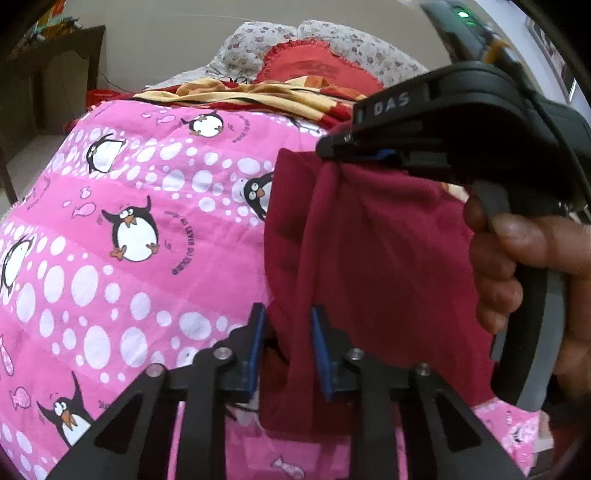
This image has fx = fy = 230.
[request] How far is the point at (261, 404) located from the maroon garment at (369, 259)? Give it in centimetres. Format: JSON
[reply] {"result_cm": 12.3}
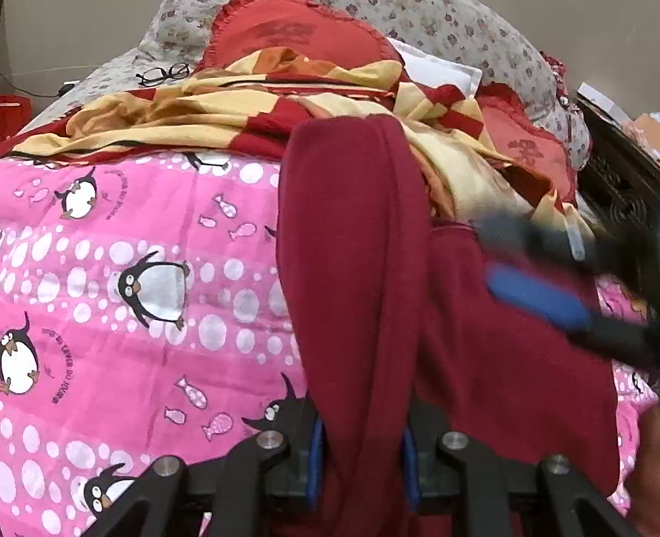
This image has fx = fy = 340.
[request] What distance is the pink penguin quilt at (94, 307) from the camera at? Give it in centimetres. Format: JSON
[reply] {"result_cm": 18.8}
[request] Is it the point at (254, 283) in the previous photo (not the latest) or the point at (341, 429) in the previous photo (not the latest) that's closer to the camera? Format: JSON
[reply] {"result": "point at (341, 429) in the previous photo (not the latest)"}
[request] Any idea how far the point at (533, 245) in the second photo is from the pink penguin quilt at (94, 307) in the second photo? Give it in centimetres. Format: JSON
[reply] {"result_cm": 24.7}
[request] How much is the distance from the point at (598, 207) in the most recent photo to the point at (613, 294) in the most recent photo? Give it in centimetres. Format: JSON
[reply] {"result_cm": 76.6}
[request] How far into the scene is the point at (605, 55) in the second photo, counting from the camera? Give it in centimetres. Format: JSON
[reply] {"result_cm": 87.8}
